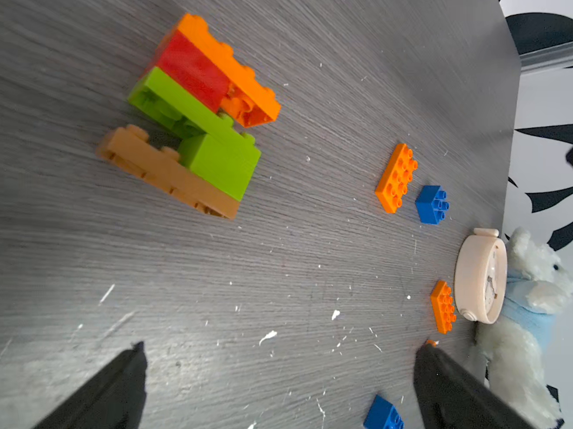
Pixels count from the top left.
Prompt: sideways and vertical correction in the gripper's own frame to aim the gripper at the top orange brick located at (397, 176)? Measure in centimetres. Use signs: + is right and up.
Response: [12.4, -2.2]

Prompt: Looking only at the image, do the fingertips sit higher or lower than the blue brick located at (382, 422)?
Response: Higher

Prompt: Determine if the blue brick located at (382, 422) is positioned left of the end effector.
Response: No

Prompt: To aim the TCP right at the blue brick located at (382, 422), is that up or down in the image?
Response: down

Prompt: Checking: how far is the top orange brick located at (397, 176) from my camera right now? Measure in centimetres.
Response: 29.2

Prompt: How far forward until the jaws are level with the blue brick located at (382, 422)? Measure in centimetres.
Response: 10.3

